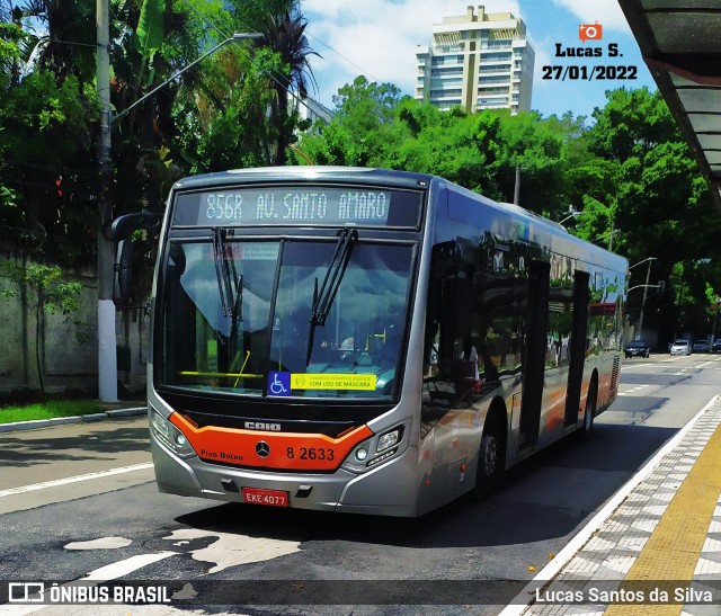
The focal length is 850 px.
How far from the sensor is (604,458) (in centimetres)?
1265

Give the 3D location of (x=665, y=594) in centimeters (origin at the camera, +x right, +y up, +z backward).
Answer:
(200, -188, -559)

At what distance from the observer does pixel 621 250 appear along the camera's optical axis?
6431cm

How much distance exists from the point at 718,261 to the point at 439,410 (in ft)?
206

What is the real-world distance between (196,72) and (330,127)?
16703 mm

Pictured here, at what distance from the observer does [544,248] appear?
33.9 ft

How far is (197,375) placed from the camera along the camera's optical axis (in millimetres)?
7129

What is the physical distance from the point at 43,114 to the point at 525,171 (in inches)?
1167

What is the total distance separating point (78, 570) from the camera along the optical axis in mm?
5863

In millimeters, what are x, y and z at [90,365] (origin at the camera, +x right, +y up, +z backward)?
(-6486, -1381, -20500)

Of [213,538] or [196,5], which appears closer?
[213,538]

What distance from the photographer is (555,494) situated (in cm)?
964

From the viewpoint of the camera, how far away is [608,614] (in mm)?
5199

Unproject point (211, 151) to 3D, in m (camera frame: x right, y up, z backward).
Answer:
(-4.50, 4.72, -25.69)

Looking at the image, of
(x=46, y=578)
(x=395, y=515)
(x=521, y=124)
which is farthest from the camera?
(x=521, y=124)

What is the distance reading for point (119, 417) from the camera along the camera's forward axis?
1714 cm

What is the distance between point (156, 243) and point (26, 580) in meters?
15.9

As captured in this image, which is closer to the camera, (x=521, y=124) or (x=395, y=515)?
(x=395, y=515)

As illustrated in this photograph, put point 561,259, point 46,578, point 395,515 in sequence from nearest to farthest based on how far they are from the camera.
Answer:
point 46,578, point 395,515, point 561,259

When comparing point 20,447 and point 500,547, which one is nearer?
point 500,547

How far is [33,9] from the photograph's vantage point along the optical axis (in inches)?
787

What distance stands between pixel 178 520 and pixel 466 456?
266 cm

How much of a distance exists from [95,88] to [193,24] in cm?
647
